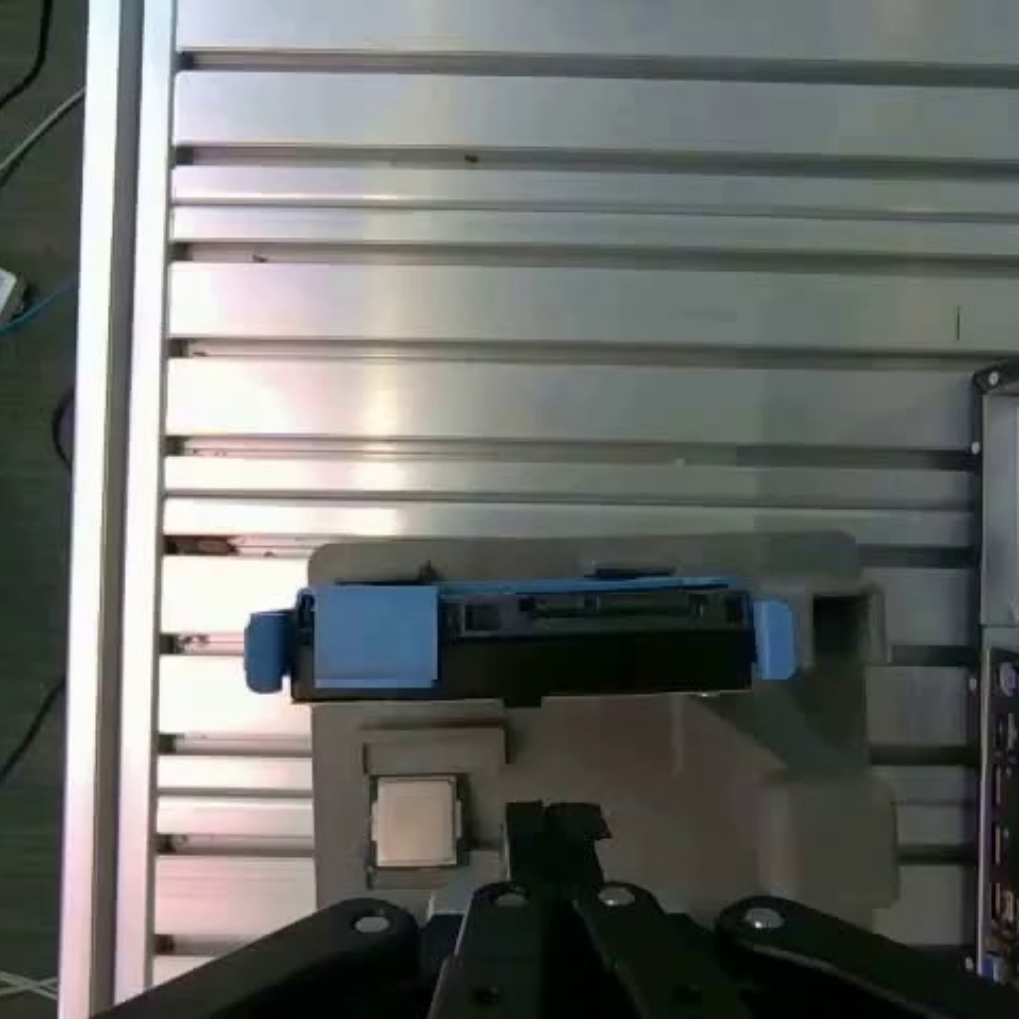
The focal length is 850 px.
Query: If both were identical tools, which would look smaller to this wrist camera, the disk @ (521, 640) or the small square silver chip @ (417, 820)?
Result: the small square silver chip
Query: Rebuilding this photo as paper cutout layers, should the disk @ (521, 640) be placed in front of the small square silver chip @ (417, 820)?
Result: yes
